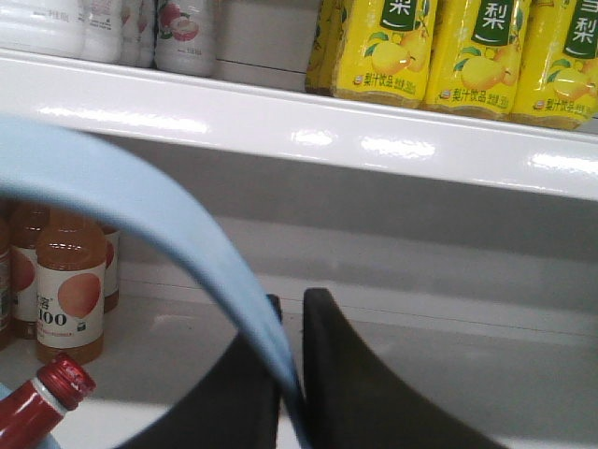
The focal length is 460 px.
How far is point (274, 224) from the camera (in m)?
0.62
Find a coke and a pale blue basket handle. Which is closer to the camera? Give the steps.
Coke: at (41, 402), depth: about 26.3 cm
Pale blue basket handle: at (158, 235), depth: about 7.4 cm
Depths: 7.4 < 26.3
Closer: pale blue basket handle
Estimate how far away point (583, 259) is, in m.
0.63
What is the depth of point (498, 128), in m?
0.24
